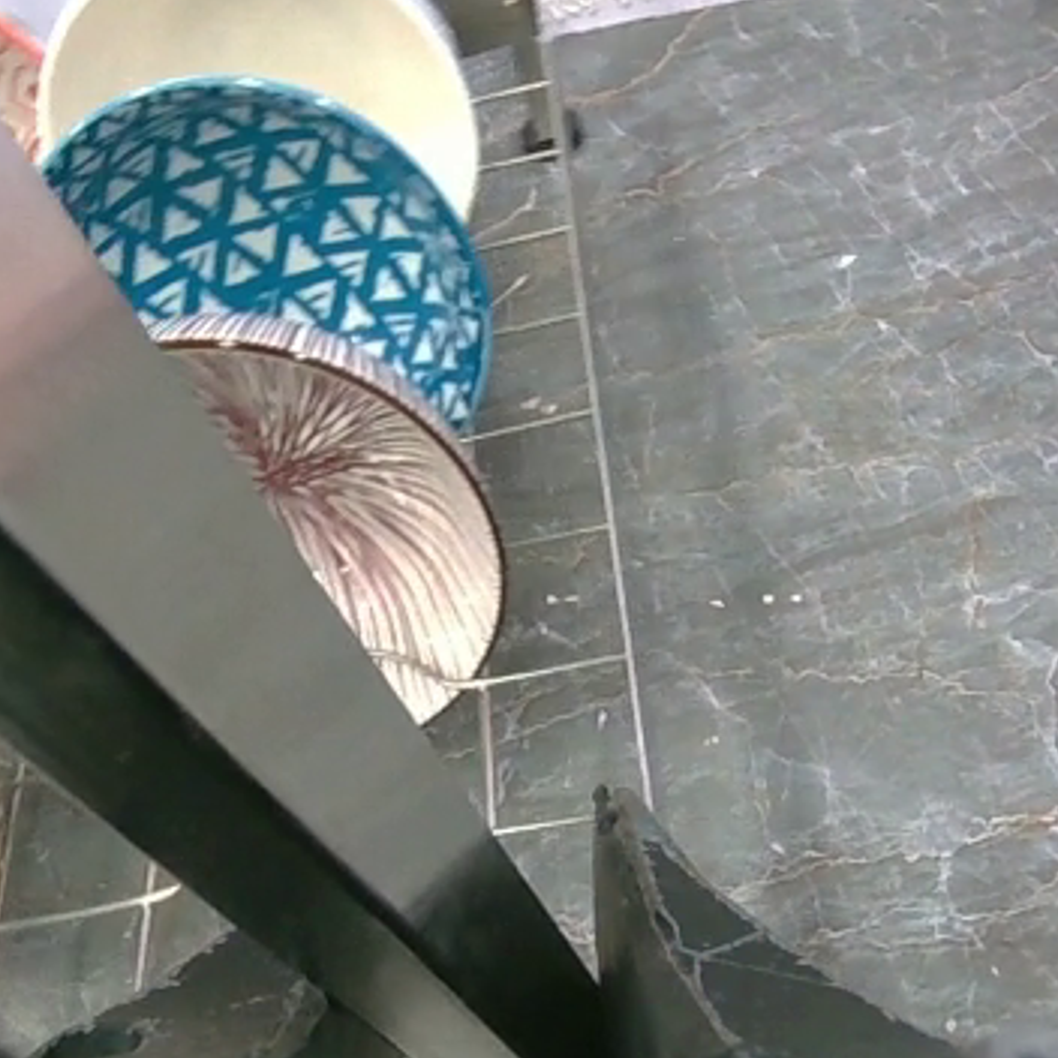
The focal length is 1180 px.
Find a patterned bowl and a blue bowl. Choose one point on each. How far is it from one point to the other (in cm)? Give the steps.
Patterned bowl: pixel (359, 467), depth ≈ 26.4 cm
Blue bowl: pixel (220, 193), depth ≈ 26.4 cm
Difference in the image plane ≈ 7.0 cm
Depth difference = 26.4 - 26.4 = 0.0 cm
Total distance = sqrt(difference in the image plane^2 + depth difference^2) = sqrt(7.0^2 + 0.0^2) = 7.0 cm
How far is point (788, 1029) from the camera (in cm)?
7.7
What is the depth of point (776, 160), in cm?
40.5
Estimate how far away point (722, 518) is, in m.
0.33
